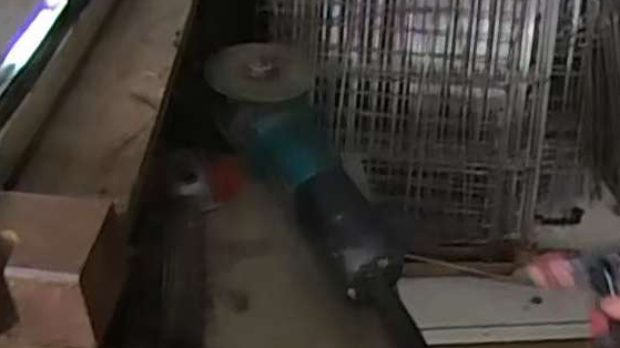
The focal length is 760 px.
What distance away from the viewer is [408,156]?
154.5 cm

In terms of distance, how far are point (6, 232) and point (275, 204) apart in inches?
11.95

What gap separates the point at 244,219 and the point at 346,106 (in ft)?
2.80

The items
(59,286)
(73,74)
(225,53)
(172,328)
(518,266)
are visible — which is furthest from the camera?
(518,266)

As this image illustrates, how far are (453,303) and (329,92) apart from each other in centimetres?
46.4

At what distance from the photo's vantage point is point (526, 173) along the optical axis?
63.62 inches

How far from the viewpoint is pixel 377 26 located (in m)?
1.58

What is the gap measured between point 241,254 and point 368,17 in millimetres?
1018

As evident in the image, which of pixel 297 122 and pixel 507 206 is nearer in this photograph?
pixel 297 122

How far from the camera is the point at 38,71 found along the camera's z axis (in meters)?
0.61

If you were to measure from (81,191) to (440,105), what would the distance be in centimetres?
112.0

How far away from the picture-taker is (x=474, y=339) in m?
1.38

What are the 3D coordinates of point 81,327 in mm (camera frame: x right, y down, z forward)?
(-127, 86, 415)

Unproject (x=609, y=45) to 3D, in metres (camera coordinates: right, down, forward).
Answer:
(0.632, -0.270, 1.662)

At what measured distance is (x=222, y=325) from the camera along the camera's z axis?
0.59m

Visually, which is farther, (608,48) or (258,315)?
(608,48)

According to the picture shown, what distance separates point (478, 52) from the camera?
1573mm

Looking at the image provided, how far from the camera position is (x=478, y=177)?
1.56 meters

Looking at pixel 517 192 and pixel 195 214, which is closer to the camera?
pixel 195 214

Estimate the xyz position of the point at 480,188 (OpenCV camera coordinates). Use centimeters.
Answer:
(34.6, 3.1, 157.0)

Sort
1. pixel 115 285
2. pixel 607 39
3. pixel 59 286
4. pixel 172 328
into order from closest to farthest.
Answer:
pixel 59 286, pixel 115 285, pixel 172 328, pixel 607 39

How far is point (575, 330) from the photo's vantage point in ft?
4.68

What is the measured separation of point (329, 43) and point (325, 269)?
967 millimetres
